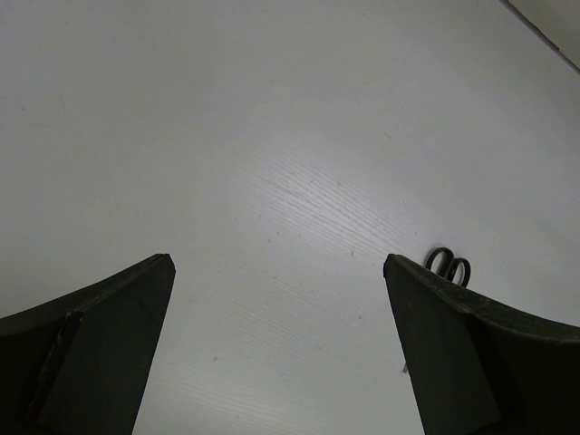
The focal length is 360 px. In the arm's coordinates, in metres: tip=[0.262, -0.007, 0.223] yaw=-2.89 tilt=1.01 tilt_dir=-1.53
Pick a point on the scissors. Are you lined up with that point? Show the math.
Scissors: at (449, 265)
Spot straight below the gripper: (217, 257)
Error right in the image ≈ 0.282 m
Error up in the image ≈ -0.013 m
Image right, in the arm's axes = (cos(yaw), sin(yaw)) = (cos(-2.89), sin(-2.89)) = (-0.969, -0.249)
Image up, in the arm's axes = (-sin(yaw), cos(yaw)) = (0.249, -0.969)
Move = error right × image right + error up × image up = 0.282 × (-0.969, -0.249) + (-0.013) × (0.249, -0.969) = (-0.276, -0.058) m
Target = tip + move = (0.262, -0.007) + (-0.276, -0.058) = (-0.014, -0.065) m
Length of the move = √((-0.276)² + (-0.058)²) = 0.282 m
Lined up (within 0.02 m)? 0.282 ≥ 0.02, so no
